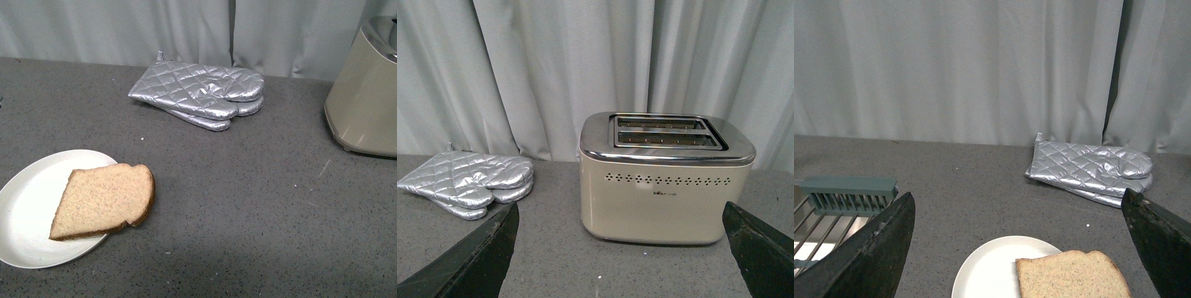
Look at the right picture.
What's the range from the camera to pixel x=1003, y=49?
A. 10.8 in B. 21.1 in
B.
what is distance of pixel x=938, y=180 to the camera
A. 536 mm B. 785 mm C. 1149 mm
A.
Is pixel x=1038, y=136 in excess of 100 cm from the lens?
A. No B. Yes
A.
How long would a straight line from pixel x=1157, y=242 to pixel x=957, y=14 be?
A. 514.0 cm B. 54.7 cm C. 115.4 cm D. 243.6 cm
B.
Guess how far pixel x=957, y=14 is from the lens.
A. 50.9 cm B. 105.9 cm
A.
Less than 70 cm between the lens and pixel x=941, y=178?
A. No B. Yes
B.
